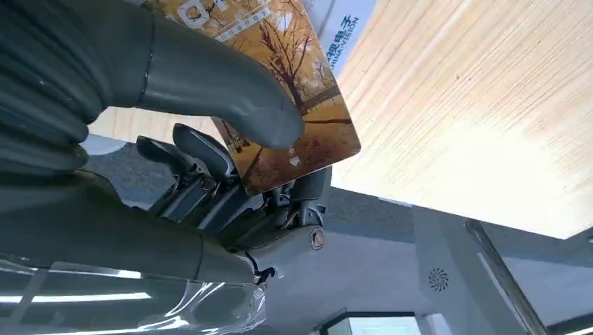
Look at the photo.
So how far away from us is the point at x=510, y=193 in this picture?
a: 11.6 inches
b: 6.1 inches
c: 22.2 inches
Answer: a
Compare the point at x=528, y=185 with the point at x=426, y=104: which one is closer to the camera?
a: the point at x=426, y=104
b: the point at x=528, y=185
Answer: a
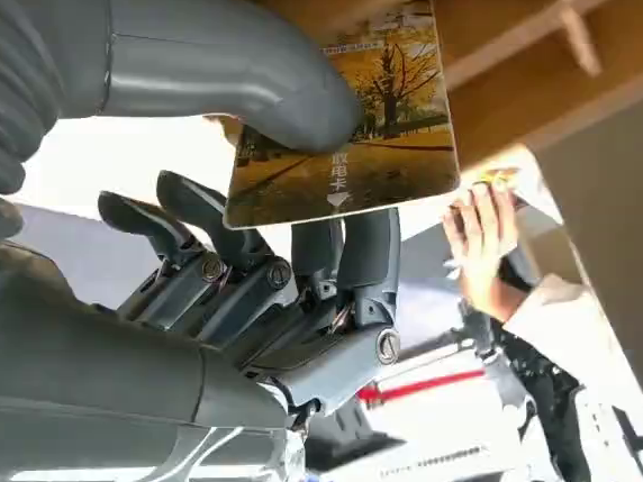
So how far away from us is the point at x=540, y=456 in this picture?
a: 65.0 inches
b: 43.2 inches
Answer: a
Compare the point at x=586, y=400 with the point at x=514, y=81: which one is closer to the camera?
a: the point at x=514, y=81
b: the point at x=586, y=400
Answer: a
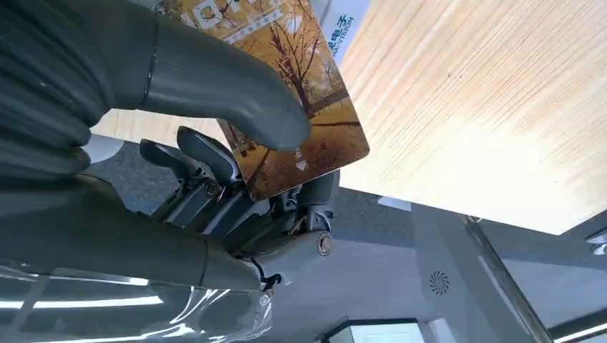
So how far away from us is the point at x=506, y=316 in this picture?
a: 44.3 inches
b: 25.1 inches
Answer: a
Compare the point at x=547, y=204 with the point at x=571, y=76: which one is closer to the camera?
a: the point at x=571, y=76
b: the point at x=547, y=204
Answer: a
